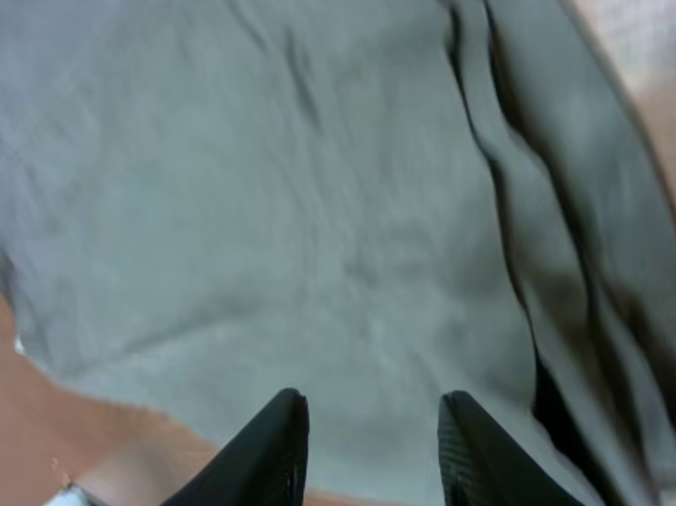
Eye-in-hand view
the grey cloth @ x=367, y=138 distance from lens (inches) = 6.7
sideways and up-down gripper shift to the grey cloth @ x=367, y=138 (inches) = left: 0.1 / up: 1.2
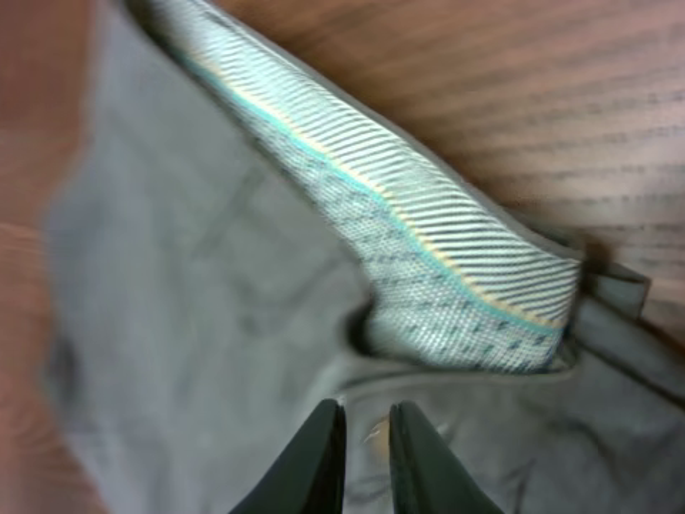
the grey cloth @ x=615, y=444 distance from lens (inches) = 5.2
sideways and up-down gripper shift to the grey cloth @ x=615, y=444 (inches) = right: 2.8 / down: 1.3
